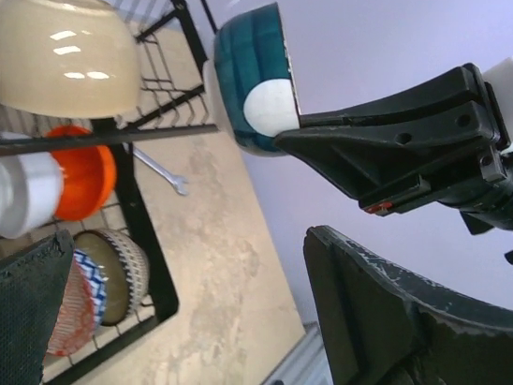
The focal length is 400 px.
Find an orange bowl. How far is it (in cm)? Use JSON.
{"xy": [87, 166], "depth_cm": 47.1}
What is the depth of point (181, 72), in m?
0.834
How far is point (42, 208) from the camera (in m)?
0.395
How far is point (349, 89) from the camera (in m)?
0.782
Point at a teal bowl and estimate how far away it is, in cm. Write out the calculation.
Pixel: (247, 77)
Opposite edges: (235, 17), (264, 155)
Size in the image = sqrt((264 - 235)**2 + (155 - 17)**2) = 141 px
Physical size ~ 9.8 cm
Depth = focal length * physical size / size in the image = 400 * 9.8 / 141 = 27.8 cm
